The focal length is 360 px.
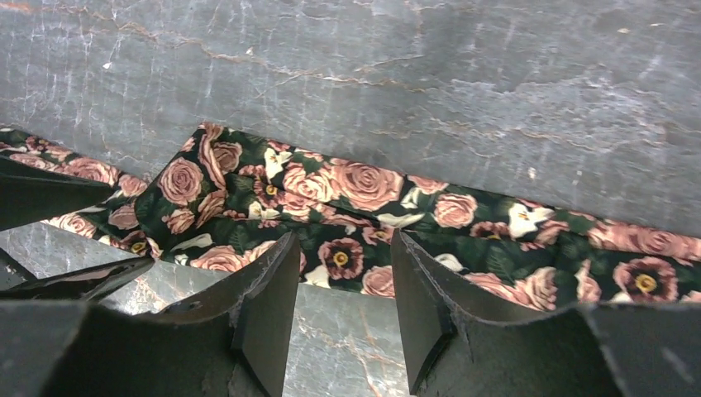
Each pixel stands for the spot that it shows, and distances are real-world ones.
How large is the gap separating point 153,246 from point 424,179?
0.138 m

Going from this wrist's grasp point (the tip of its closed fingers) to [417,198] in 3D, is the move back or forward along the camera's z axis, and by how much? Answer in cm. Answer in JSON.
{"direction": "forward", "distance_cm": 3.1}

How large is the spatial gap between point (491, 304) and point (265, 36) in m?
0.192

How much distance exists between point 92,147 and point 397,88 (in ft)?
0.678

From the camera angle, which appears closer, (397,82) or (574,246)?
(574,246)

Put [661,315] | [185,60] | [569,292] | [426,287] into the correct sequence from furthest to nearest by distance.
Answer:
[185,60] → [569,292] → [426,287] → [661,315]

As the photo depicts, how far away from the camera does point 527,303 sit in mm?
161

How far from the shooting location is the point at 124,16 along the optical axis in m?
0.230

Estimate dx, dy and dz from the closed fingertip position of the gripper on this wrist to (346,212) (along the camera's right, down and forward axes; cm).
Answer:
(0.1, -1.0, 4.1)

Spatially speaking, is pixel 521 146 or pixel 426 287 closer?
pixel 426 287

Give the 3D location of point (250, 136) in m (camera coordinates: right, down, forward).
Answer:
(-0.057, -0.037, 0.208)

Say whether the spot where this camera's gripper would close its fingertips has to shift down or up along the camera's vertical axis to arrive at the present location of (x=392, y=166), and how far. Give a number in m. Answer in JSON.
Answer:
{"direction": "up", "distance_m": 0.034}

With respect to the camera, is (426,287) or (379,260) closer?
(426,287)

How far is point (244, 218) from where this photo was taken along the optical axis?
202mm

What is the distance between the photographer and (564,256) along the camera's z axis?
0.160 meters

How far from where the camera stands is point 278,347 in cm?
9.9

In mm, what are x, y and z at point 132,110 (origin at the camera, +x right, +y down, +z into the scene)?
(-141, -58, 231)

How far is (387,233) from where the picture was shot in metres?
0.183

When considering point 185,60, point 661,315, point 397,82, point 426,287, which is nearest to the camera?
point 661,315

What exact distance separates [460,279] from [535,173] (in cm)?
10.3

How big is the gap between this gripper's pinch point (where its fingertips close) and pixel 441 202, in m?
0.058

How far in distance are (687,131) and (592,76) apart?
0.151 ft

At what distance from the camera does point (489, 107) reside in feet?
0.580

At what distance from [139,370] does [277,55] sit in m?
0.194

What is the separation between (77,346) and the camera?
0.032m

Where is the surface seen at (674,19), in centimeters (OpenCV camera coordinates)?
(14.3, -7.9, 15.7)

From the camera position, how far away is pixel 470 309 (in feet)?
0.235
